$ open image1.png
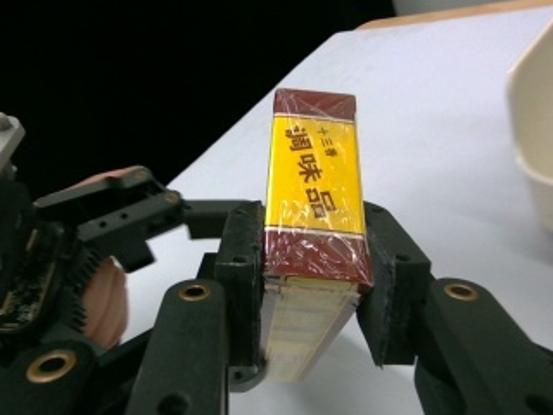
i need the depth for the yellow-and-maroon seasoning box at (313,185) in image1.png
Its depth is about 9.1 cm.

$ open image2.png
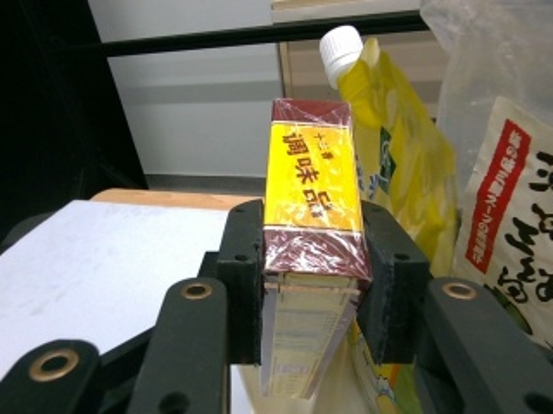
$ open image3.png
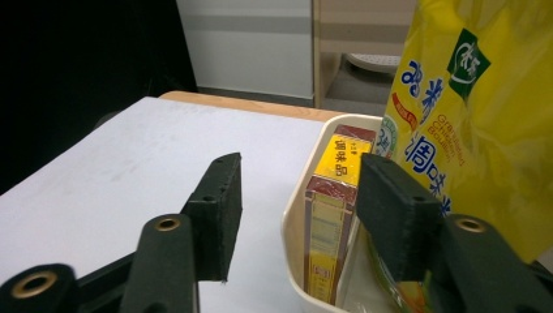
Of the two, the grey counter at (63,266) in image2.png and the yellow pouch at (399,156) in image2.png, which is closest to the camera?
Closer: the yellow pouch

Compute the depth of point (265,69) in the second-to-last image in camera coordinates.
Looks like 134.5 cm.

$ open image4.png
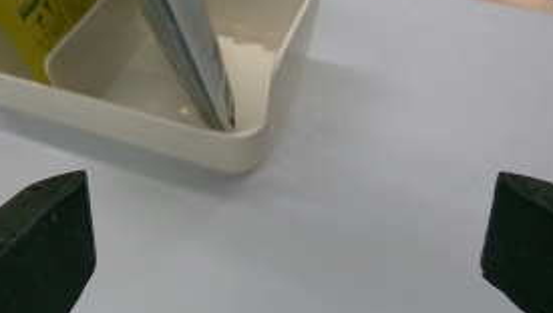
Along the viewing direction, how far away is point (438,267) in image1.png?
Roughly 22.0 cm from the viewpoint.

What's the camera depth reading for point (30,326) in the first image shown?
It's about 13.9 cm away.

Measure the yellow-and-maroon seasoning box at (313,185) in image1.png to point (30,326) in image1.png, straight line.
About 12.3 cm apart.

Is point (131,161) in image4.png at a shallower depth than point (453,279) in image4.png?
no

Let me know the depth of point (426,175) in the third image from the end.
Roughly 12.6 cm from the viewpoint.

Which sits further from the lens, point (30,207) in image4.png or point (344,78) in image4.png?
point (344,78) in image4.png

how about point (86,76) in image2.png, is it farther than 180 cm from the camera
no

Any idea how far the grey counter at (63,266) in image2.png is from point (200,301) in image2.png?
Approximately 40.5 cm.

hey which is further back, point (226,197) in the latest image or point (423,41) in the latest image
I think point (423,41) in the latest image.

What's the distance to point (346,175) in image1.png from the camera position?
9.4 cm, roughly.

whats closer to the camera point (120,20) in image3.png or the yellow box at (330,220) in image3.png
I'd say the yellow box at (330,220) in image3.png.

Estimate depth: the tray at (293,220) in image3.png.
It's about 17.7 cm away.

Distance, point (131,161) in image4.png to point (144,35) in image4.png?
12.0 cm or so.

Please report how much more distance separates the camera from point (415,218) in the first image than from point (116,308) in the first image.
5.1 cm more distance.

